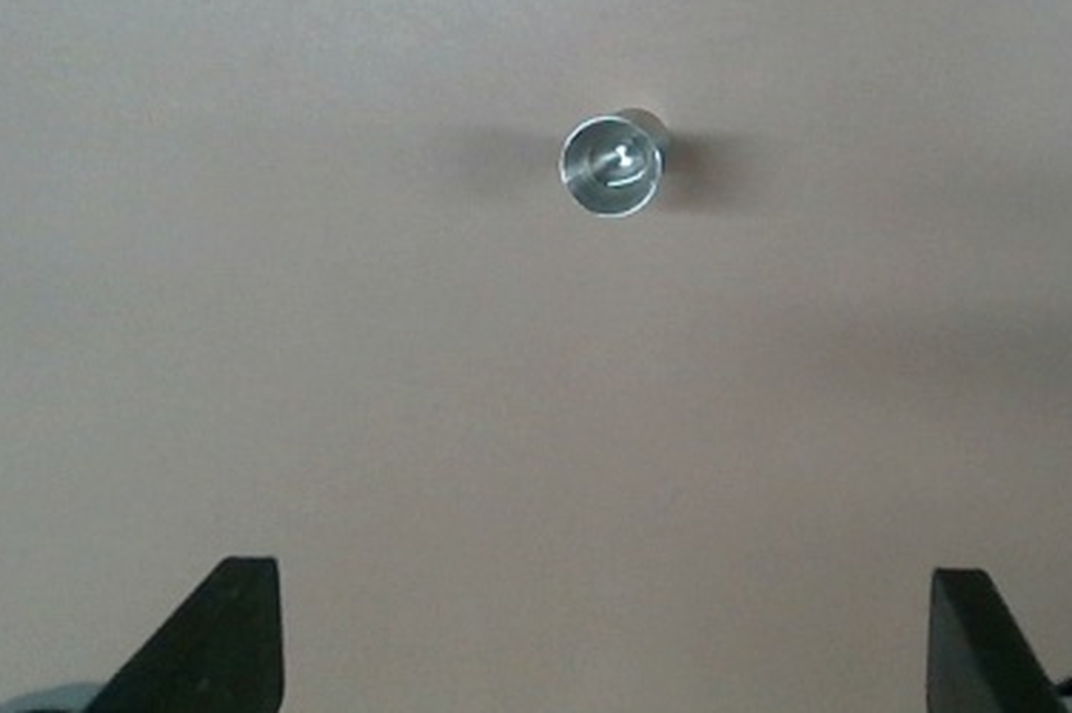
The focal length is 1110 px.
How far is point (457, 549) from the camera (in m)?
0.682
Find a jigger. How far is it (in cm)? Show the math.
Location: (608, 158)
Endpoints: (614, 112), (614, 215)
Size in pixels = 215 - 112 = 103 px
True size ≈ 5.7 cm
Depth = focal length × true size / size in pixels = 1110 × 5.7 / 103 = 61.4 cm
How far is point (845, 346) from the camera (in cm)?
65.2
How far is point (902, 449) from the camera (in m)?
0.660
